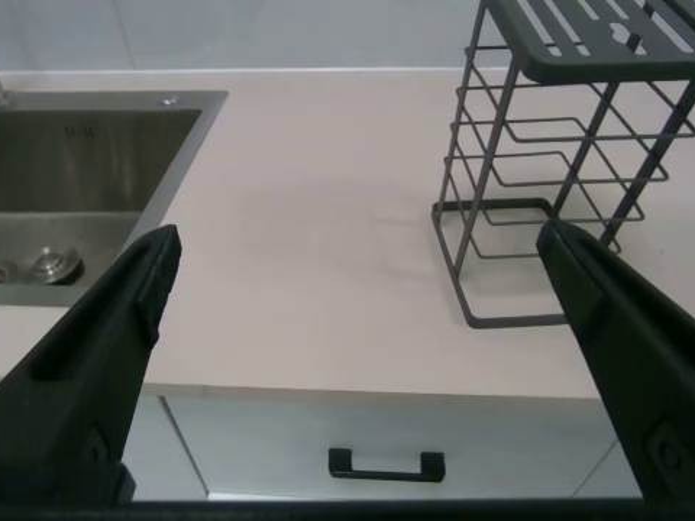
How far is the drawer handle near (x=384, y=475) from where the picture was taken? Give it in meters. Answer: ~0.417 meters
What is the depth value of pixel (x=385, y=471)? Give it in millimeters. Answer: ~422 millimeters
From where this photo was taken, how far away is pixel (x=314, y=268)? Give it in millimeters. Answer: ~420 millimeters
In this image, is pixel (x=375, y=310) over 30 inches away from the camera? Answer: no
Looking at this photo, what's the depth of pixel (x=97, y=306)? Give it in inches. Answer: ~3.7 inches
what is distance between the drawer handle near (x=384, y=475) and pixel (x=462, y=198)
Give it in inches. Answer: ~11.0 inches
